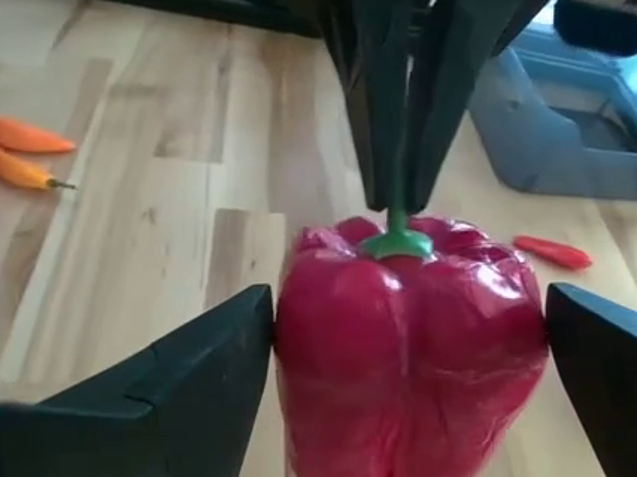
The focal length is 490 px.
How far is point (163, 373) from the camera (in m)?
0.07
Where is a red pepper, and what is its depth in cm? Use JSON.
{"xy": [413, 340], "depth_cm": 9.9}
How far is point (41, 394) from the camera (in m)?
0.22
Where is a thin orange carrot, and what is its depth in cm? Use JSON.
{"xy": [26, 175], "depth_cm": 27.5}
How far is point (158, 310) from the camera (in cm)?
25.7
